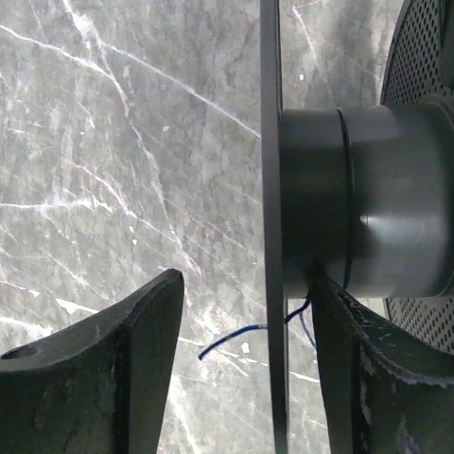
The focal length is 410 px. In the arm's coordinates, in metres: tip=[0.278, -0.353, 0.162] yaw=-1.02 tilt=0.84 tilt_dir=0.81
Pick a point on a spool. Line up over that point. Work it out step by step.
Spool: at (375, 209)
Going straight down, the gripper lands at: (312, 237)
Offset right in the image ~ 0.045 m
Offset up in the image ~ 0.025 m
Image right, in the arm's axes = (cos(yaw), sin(yaw)) = (cos(-1.02), sin(-1.02)) = (0.523, -0.852)
Image up, in the arm's axes = (-sin(yaw), cos(yaw)) = (0.852, 0.523)
Move = offset right * image right + offset up * image up = 0.045 * (0.523, -0.852) + 0.025 * (0.852, 0.523) = (0.045, -0.025) m
Goal = tip + move = (0.278, -0.353) + (0.045, -0.025) = (0.323, -0.378) m
Length of the move = sqrt(0.045**2 + (-0.025)**2) = 0.051 m
Lined up before the move (within 0.02 m)? 0.051 >= 0.02, so no
